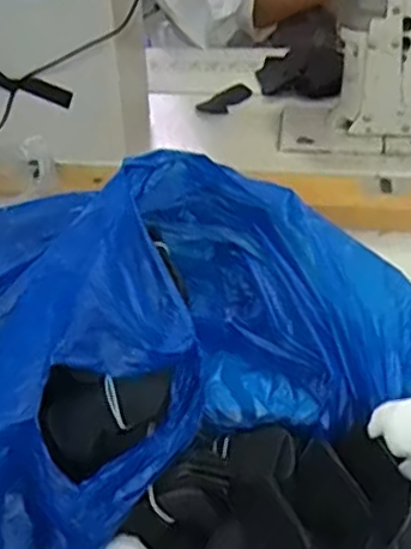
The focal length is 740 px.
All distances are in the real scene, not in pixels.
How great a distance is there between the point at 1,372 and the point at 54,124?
0.306m

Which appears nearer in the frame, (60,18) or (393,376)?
(393,376)

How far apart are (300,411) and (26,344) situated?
204 millimetres

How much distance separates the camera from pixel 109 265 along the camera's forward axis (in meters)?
0.489

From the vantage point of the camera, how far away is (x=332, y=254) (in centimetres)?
58.2

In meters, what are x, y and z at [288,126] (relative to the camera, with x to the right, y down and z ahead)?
(0.087, -0.157, 0.773)

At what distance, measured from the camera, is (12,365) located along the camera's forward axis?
1.642 ft

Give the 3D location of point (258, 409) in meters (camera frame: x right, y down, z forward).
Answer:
(0.037, 0.095, 0.562)

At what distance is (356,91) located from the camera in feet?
2.374

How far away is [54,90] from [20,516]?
39.3cm

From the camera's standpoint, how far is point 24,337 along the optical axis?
1.655 feet

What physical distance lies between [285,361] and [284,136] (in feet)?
0.885

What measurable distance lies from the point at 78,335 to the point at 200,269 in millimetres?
199

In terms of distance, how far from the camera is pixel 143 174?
57.9cm

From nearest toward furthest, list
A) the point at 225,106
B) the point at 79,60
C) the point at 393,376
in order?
the point at 393,376
the point at 79,60
the point at 225,106

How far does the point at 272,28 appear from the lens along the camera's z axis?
1.031 meters

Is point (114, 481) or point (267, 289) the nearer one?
point (114, 481)

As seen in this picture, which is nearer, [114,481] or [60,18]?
[114,481]

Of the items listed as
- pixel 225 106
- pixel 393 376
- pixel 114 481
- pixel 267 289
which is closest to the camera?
pixel 114 481

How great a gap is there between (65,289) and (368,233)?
0.988ft

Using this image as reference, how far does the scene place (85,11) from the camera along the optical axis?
64.2 centimetres

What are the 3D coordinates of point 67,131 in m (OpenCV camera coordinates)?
(-0.139, -0.144, 0.726)

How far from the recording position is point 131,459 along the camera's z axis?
1.600ft
